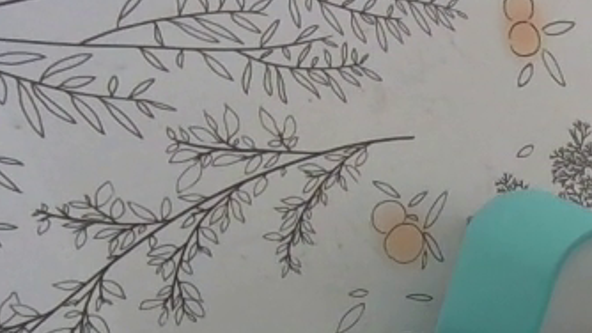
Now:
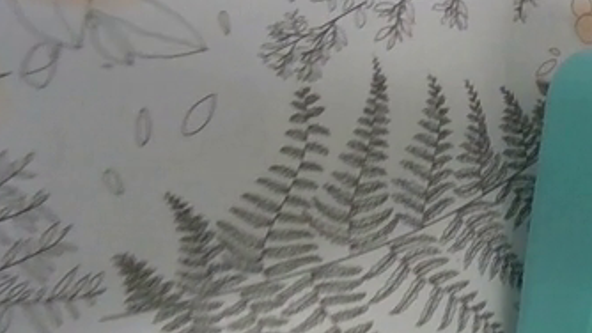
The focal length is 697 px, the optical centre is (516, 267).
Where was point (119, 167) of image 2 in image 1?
out of view
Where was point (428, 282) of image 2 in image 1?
out of view
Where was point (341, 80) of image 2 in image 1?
out of view
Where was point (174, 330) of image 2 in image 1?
out of view
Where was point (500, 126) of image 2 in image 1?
out of view
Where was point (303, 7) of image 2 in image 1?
out of view
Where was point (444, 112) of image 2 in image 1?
out of view
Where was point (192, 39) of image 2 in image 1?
out of view
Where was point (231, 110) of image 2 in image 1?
out of view
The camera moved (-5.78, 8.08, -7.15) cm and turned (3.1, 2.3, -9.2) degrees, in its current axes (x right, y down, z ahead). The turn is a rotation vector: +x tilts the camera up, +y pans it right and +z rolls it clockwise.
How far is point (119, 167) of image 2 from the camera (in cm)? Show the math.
Same point in image 1: out of view, so can't triangulate
Estimated depth ≈ 17.0 cm
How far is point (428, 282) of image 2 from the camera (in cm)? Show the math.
Same point in image 1: out of view, so can't triangulate
Estimated depth ≈ 22.0 cm
